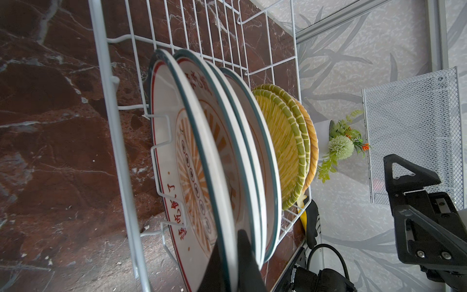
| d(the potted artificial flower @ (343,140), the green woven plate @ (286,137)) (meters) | 0.350 |
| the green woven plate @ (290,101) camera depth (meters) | 0.207 |
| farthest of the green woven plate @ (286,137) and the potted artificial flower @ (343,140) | potted artificial flower |
